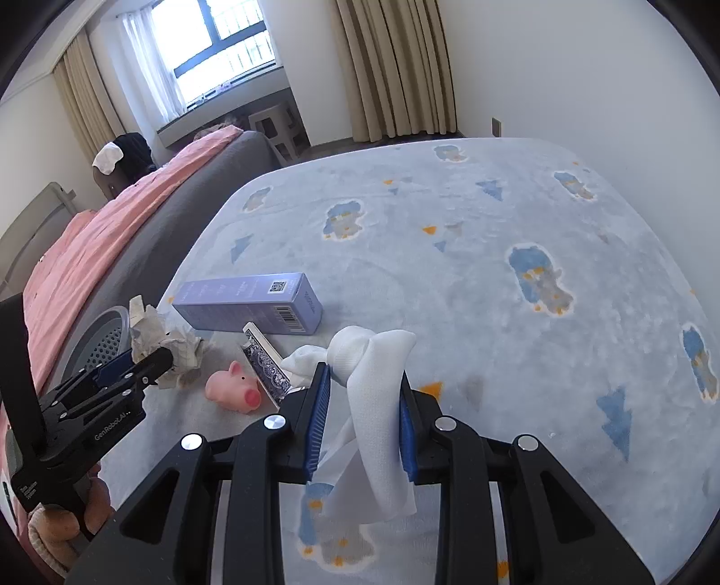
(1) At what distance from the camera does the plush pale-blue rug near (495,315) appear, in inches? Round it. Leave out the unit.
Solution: 8
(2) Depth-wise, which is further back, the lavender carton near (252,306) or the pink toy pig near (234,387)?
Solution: lavender carton
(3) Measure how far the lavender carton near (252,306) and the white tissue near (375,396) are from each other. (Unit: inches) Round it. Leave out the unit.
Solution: 6
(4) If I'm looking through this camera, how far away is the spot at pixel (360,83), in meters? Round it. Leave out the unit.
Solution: 1.36
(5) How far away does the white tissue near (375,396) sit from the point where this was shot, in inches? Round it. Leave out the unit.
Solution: 4
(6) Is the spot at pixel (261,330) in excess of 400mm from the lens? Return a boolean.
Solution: false
